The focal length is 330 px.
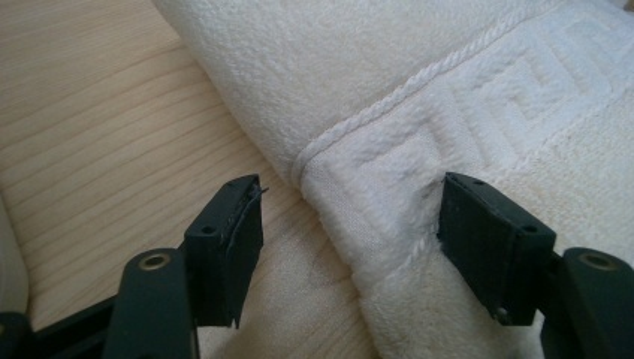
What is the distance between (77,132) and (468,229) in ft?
0.501

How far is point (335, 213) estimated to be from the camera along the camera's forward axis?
9.0cm

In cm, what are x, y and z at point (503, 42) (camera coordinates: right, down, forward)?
(7.6, -5.6, 13.2)

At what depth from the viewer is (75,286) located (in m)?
0.106

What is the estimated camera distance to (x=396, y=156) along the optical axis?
9.9cm

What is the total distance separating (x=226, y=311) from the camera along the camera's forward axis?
0.234ft

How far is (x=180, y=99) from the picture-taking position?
14.6 centimetres

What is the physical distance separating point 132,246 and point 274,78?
3.02 inches

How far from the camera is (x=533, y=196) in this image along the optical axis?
104 mm

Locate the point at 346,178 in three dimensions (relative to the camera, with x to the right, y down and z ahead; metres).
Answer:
(0.008, 0.000, 0.092)

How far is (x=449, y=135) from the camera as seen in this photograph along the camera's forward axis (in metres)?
0.108

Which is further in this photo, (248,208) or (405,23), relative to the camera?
(405,23)

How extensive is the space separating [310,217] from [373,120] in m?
0.045

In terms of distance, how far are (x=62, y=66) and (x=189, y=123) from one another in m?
0.072

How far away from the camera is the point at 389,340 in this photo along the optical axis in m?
0.084

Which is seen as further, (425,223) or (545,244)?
(425,223)

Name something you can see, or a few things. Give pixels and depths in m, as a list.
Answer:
- folded white towel (417,96): 0.108 m

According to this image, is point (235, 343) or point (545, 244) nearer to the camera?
point (545, 244)
